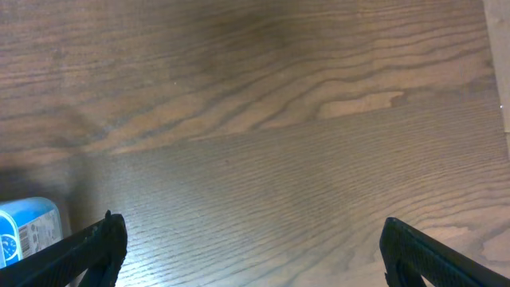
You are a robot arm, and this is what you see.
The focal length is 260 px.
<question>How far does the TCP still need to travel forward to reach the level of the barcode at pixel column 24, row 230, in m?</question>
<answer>0.076</answer>
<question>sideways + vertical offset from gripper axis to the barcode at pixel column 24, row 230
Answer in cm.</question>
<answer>17.4 to the left and 7.1 down</answer>
